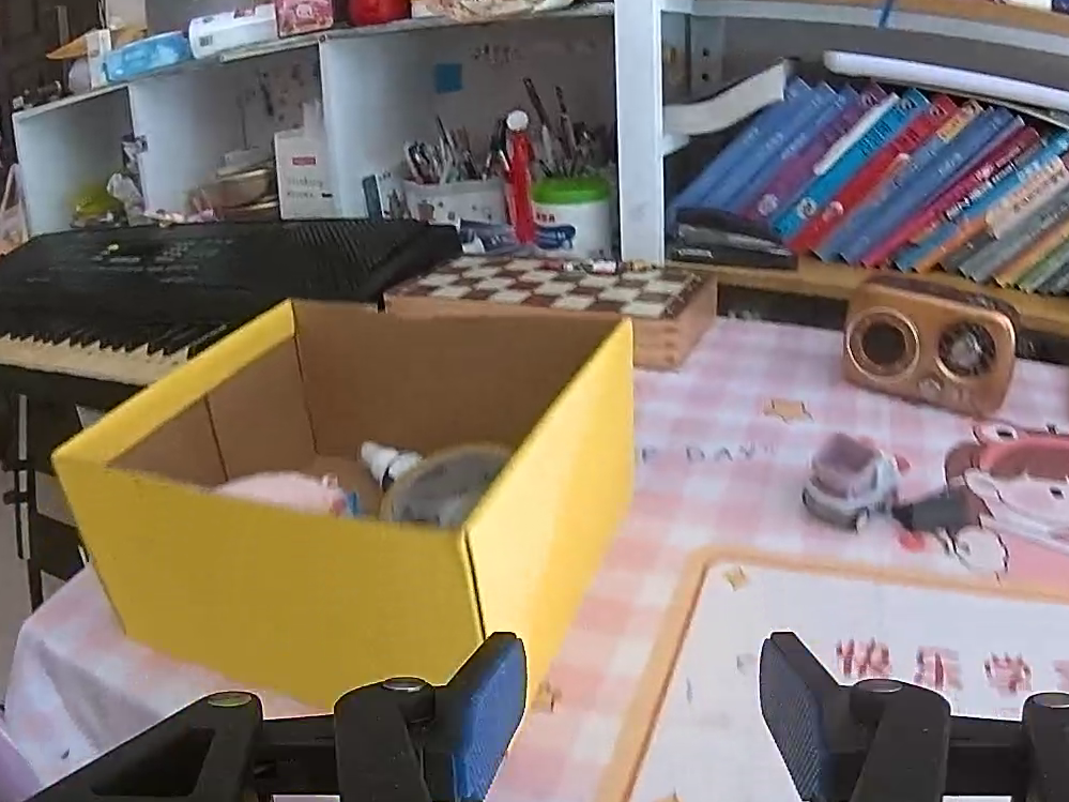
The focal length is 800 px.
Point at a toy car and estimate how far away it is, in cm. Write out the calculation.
Pixel: (855, 480)
Edges: (834, 524), (869, 445)
Apparent size = √((869 − 834)² + (524 − 445)²) = 86 px
Physical size ≈ 5.1 cm
Distance = focal length × physical size ÷ apparent size = 800 × 5.1 ÷ 86 = 47.4 cm
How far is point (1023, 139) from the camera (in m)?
0.68
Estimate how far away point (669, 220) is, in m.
0.79
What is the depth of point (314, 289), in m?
0.75
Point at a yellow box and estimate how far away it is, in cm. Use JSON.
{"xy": [302, 606], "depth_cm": 30.6}
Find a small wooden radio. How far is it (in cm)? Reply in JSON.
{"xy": [920, 339], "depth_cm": 58.7}
